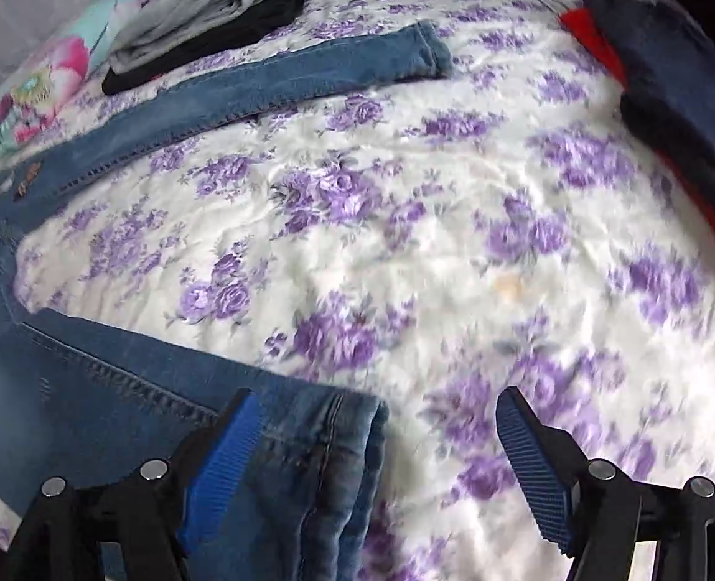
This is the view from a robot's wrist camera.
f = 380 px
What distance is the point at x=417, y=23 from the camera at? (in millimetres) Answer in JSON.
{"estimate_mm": 352}
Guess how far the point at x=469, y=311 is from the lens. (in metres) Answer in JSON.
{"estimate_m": 0.170}
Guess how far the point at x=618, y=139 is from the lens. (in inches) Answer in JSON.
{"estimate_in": 8.6}
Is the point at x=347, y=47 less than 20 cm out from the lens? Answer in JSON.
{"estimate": false}
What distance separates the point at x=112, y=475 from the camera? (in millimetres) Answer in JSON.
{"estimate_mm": 145}
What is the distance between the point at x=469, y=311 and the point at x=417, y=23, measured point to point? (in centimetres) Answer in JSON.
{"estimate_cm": 36.2}
